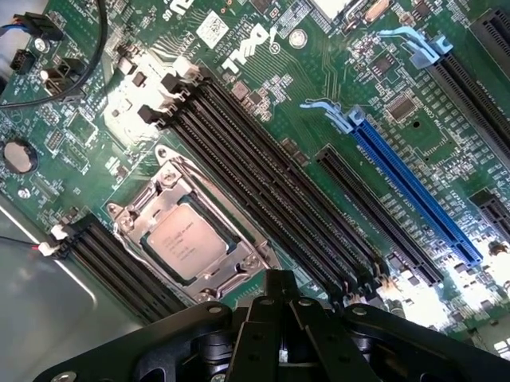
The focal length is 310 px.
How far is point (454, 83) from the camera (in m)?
0.13
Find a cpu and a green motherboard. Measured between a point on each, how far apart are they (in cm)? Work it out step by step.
Cpu: at (184, 246), depth ≈ 19.1 cm
Green motherboard: at (279, 95), depth ≈ 15.5 cm
Offset in the image plane ≈ 9.7 cm
Depth offset = 19.1 - 15.5 = 3.6 cm
Total distance = sqrt(offset in the image plane^2 + depth offset^2) = sqrt(9.7^2 + 3.6^2) = 10.3 cm
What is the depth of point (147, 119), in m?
0.15
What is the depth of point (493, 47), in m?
0.12
